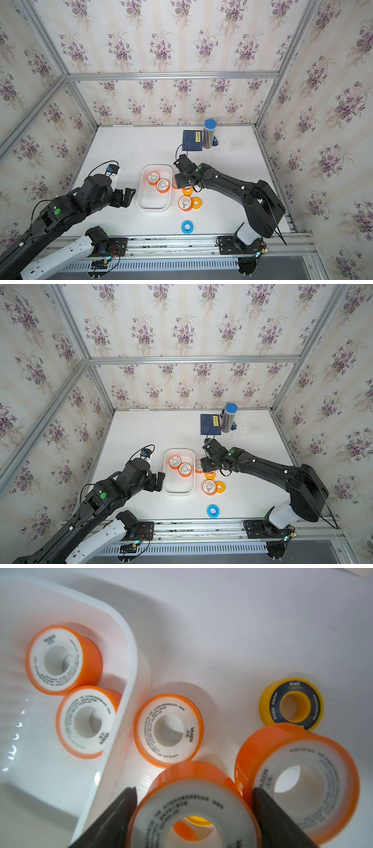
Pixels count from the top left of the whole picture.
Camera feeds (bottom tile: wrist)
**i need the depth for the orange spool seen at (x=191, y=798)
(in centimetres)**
6.8 cm

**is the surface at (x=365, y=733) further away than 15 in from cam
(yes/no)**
no

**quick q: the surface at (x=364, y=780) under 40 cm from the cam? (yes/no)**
yes

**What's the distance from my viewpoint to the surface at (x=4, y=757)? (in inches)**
7.5 in

